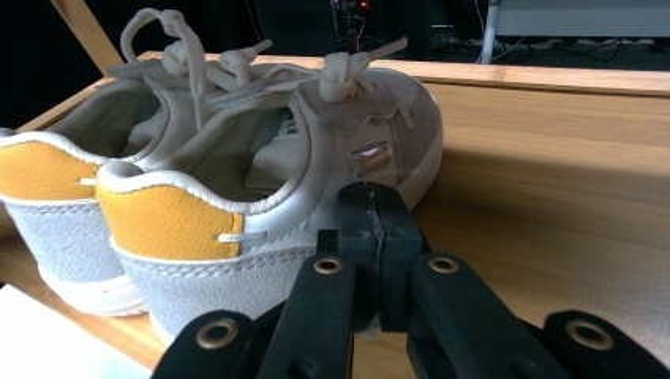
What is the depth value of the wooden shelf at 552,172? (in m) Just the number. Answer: 0.156
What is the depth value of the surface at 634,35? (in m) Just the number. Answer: 1.467
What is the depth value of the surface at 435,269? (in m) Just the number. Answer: 0.070
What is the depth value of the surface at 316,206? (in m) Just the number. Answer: 0.092
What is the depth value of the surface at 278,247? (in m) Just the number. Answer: 0.089
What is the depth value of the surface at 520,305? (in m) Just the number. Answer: 0.116
